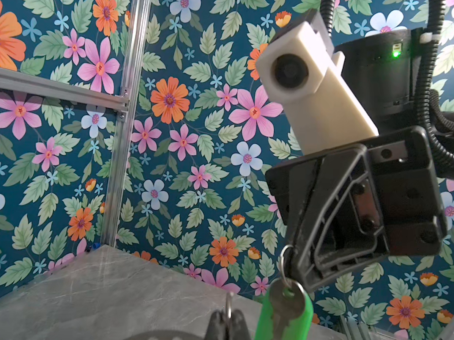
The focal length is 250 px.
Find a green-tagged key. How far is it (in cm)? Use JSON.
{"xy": [286, 317], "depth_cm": 11.1}
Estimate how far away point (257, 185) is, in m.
0.708
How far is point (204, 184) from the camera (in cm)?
74.2
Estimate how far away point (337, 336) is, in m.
0.632
